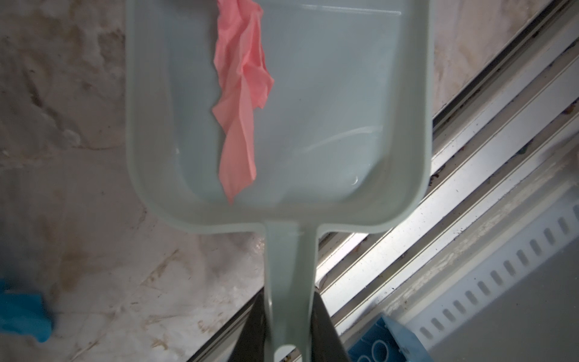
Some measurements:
which is nearer, point (241, 298) or point (297, 156)
point (297, 156)
which is nearer, point (147, 244) or point (356, 114)
point (356, 114)
which is nearer, point (499, 83) or point (221, 40)
point (221, 40)
